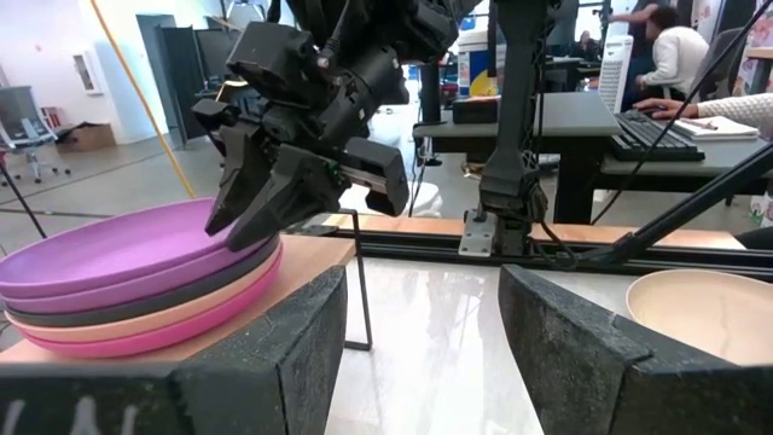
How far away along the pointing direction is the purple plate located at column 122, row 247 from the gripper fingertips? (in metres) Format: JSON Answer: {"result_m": 0.220}
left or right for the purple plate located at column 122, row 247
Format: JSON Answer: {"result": "left"}
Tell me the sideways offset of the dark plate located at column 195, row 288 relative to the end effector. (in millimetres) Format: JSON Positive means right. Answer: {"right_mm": -140}
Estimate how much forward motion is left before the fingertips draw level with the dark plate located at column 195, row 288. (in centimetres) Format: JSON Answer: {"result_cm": 13.1}
